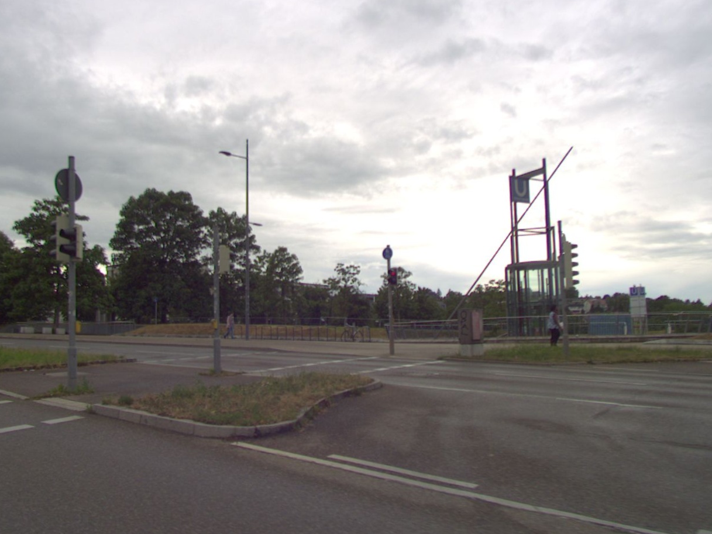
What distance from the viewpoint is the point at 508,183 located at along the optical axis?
40.5 metres

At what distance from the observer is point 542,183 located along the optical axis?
4041cm

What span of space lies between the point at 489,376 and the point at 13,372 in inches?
462

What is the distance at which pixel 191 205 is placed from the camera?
194 ft

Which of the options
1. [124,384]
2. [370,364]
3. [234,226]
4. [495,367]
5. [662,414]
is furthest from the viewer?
[234,226]

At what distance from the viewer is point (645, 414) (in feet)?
29.7

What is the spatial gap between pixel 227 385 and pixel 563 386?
7.20 meters

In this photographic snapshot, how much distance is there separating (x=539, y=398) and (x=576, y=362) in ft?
26.7

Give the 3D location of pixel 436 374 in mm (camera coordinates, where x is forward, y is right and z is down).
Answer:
(15034, 2016, 2677)

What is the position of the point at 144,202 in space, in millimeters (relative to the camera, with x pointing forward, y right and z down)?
(59505, -22188, -6584)

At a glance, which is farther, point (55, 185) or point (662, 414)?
point (55, 185)

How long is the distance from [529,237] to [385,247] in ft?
77.0

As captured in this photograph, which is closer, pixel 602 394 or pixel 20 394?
pixel 20 394

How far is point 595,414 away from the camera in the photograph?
29.0ft

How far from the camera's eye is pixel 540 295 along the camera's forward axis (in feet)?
138

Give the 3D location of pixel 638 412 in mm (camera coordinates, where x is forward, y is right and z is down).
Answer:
(9290, 4274, 2161)

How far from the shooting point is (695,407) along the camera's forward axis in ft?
32.0

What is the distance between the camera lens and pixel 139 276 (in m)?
55.1

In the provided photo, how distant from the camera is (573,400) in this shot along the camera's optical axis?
34.7 ft

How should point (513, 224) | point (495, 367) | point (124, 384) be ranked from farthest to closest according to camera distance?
point (513, 224), point (495, 367), point (124, 384)

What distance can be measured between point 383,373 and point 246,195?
56.3 ft

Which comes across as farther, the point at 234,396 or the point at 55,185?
the point at 234,396

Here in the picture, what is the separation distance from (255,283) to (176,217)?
10701 millimetres
